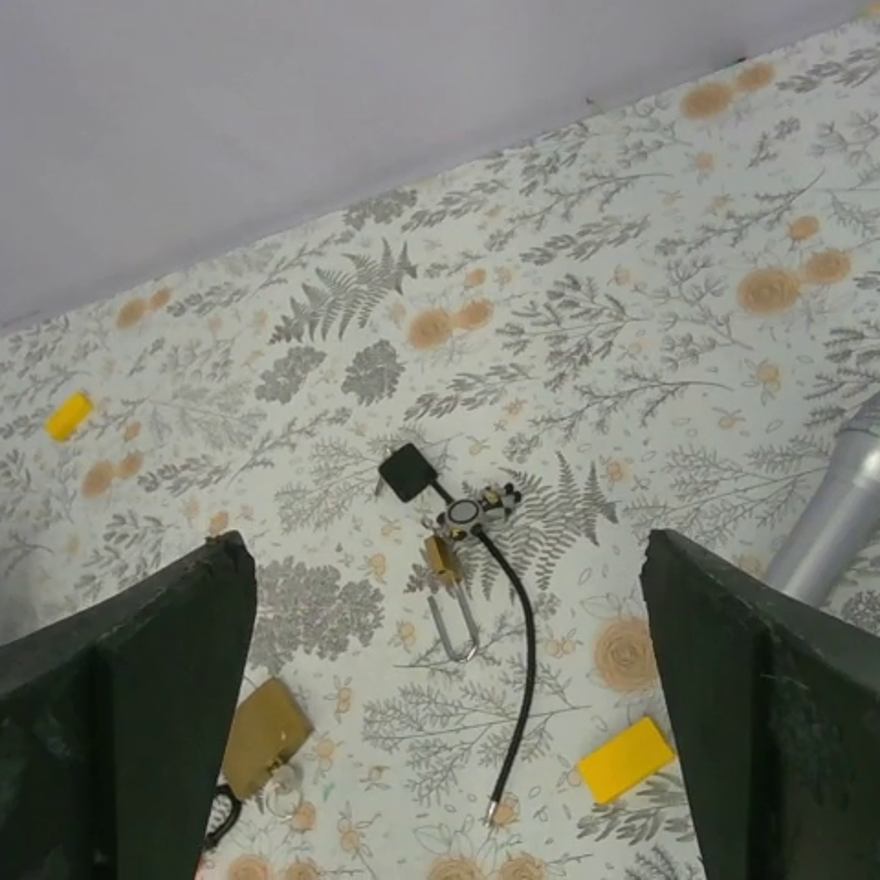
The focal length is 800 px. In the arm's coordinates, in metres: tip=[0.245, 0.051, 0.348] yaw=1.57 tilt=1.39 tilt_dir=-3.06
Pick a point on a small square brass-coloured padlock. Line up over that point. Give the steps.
Small square brass-coloured padlock: at (270, 728)
Where the gripper would land: (727, 761)
Error right in the image ≈ -0.291 m
Error up in the image ≈ 0.034 m
Image right, in the arm's axes = (cos(yaw), sin(yaw)) = (cos(1.57), sin(1.57)) = (0.001, 1.000)
Image up, in the arm's axes = (-sin(yaw), cos(yaw)) = (-1.000, 0.001)
Move = error right × image right + error up × image up = -0.291 × (0.001, 1.000) + 0.034 × (-1.000, 0.001) = (-0.034, -0.291) m
Target = tip + move = (0.245, 0.051) + (-0.034, -0.291) = (0.211, -0.240) m
Length of the move = √((-0.034)² + (-0.291)²) = 0.293 m
Lined up before moving (within 0.02 m)? 0.293 ≥ 0.02, so no
